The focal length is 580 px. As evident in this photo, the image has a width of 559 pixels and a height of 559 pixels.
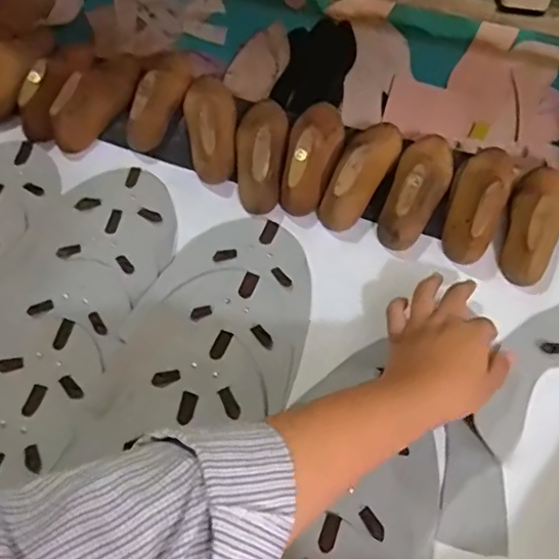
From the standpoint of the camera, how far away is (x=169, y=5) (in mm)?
910

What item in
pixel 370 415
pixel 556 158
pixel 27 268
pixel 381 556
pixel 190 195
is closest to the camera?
pixel 370 415

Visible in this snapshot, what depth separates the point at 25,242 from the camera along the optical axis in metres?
0.542

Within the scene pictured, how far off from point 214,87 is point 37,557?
1.648 feet

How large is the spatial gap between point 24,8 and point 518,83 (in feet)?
2.344

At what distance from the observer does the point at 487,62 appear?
87.0 cm

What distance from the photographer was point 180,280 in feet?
1.709

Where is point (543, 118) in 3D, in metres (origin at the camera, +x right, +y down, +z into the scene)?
(0.369, -0.225, 0.806)

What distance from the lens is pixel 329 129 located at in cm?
57.5

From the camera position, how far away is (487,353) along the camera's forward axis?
430mm

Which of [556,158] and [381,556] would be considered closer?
[381,556]

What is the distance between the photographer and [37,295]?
0.511 metres

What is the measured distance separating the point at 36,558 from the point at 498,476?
13.40 inches

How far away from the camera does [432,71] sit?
854mm

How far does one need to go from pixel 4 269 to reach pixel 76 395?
0.145 m

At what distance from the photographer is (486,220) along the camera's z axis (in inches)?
19.61

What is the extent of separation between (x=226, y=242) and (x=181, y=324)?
9.2cm

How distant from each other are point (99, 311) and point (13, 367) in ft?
0.270

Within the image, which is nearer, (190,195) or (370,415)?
(370,415)

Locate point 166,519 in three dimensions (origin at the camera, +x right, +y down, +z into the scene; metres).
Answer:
(-0.051, 0.107, 0.258)

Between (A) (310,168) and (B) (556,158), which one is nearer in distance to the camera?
(A) (310,168)

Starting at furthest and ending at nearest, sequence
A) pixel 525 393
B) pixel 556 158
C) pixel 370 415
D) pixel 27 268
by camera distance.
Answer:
pixel 556 158
pixel 27 268
pixel 525 393
pixel 370 415

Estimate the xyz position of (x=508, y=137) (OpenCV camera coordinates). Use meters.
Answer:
(0.311, -0.193, 0.785)
